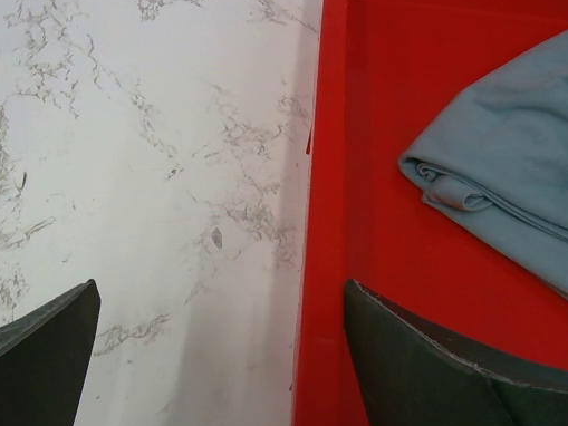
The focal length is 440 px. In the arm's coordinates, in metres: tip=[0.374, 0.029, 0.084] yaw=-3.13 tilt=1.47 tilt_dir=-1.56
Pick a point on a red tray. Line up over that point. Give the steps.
Red tray: pixel (413, 32)
Where the gripper would land: (215, 367)
Error right in the image ≈ 0.159 m
Error up in the image ≈ 0.271 m
Image right, in the arm's axes = (cos(yaw), sin(yaw)) = (cos(-3.13), sin(-3.13)) = (-1.000, -0.012)
Image up, in the arm's axes = (-sin(yaw), cos(yaw)) = (0.012, -1.000)
Move = error right × image right + error up × image up = 0.159 × (-1.000, -0.012) + 0.271 × (0.012, -1.000) = (-0.156, -0.273) m
Target = tip + move = (0.374, 0.029) + (-0.156, -0.273) = (0.218, -0.244) m
Length of the move = √((-0.156)² + (-0.273)²) = 0.314 m
Lined up before the move (within 0.02 m)? 0.314 ≥ 0.02, so no
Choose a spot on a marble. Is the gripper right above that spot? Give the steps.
Marble: pixel (100, 123)
Where the gripper would land: (215, 367)
Error right in the image ≈ -0.079 m
Error up in the image ≈ 0.165 m
Image right, in the arm's axes = (cos(yaw), sin(yaw)) = (cos(-3.13), sin(-3.13)) = (-1.000, -0.012)
Image up, in the arm's axes = (-sin(yaw), cos(yaw)) = (0.012, -1.000)
Move = error right × image right + error up × image up = -0.079 × (-1.000, -0.012) + 0.165 × (0.012, -1.000) = (0.081, -0.164) m
Target = tip + move = (0.374, 0.029) + (0.081, -0.164) = (0.455, -0.135) m
Length of the move = √(0.081² + (-0.164)²) = 0.183 m
Lined up (within 0.02 m)? 0.183 ≥ 0.02, so no
